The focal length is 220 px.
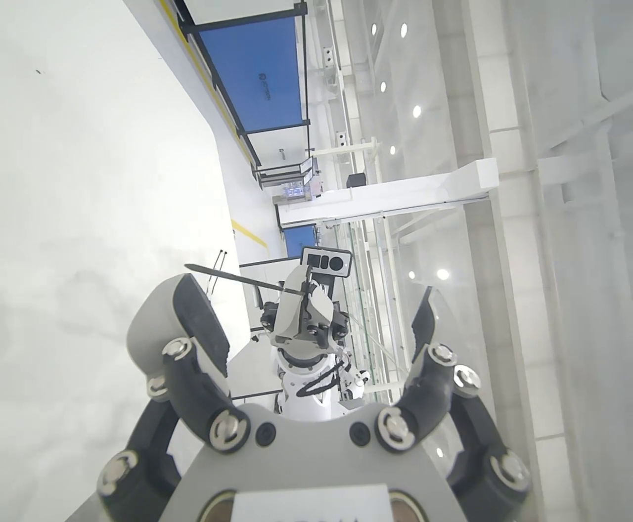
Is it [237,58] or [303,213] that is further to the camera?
[303,213]

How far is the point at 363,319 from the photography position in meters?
4.843

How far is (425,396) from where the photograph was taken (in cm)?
6.7

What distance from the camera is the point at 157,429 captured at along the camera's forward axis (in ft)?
0.231

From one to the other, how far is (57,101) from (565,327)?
3.578 meters

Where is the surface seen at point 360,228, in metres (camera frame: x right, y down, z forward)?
(1.157, -0.730, 4.713)

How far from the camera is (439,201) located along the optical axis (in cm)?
288.1

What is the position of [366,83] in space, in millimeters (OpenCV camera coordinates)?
(1179, -3500, 4311)

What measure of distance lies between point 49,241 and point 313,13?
5.544 metres

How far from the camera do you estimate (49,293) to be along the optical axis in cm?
17.8

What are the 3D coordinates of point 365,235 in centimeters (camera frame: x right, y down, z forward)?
(127.6, -57.1, 472.0)

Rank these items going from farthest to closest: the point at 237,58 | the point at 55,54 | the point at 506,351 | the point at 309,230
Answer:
the point at 309,230, the point at 506,351, the point at 237,58, the point at 55,54

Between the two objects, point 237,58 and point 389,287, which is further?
point 389,287

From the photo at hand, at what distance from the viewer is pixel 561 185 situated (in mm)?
2144

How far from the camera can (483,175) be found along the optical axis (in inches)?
95.33

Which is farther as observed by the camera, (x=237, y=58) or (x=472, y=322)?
(x=472, y=322)

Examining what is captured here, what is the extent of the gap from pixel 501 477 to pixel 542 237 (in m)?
3.355

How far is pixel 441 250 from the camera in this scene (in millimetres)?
3358

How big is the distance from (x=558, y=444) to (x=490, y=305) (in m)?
1.514

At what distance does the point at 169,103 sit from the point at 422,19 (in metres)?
4.516

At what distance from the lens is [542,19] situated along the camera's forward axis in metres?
2.270

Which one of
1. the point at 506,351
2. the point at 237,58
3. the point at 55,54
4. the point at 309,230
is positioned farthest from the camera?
the point at 309,230

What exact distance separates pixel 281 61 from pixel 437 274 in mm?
3379
